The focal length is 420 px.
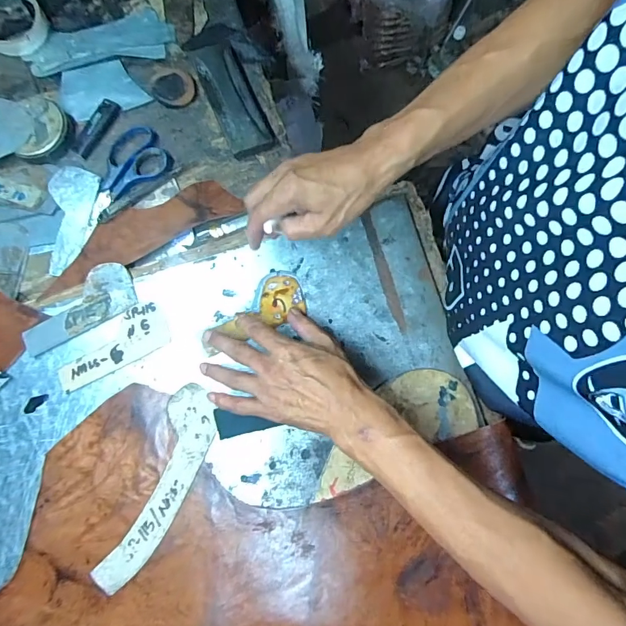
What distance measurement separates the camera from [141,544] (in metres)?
0.41

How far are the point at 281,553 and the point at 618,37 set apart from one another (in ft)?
1.53

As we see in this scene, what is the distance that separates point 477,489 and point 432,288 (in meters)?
0.21

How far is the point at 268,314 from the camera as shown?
44.9 cm

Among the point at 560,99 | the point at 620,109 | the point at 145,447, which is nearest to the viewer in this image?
the point at 620,109

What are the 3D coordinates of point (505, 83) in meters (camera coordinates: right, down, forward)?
(0.152, -0.181, 0.327)

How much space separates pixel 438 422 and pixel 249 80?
0.47 meters

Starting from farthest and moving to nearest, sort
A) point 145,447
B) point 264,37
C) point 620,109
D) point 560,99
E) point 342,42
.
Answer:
point 342,42 → point 264,37 → point 145,447 → point 560,99 → point 620,109

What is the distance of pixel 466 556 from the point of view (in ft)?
0.94

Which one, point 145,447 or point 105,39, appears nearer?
point 145,447

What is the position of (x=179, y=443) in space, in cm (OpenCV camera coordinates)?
(-13.9, 13.5, 43.0)

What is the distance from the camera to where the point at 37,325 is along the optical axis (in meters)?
0.45

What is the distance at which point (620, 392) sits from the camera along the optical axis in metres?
0.22

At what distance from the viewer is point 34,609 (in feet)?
1.31

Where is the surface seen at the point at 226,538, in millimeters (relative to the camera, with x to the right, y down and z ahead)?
(-86, 225, 414)

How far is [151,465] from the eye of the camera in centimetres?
42.5

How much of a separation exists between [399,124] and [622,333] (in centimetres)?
22.8

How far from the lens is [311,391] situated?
36.5 cm

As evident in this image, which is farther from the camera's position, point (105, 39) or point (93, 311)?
point (105, 39)

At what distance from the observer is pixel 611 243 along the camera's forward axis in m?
0.23

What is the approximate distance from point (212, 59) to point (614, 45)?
17.85 inches

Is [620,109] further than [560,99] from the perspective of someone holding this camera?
No

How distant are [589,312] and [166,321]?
0.39 meters
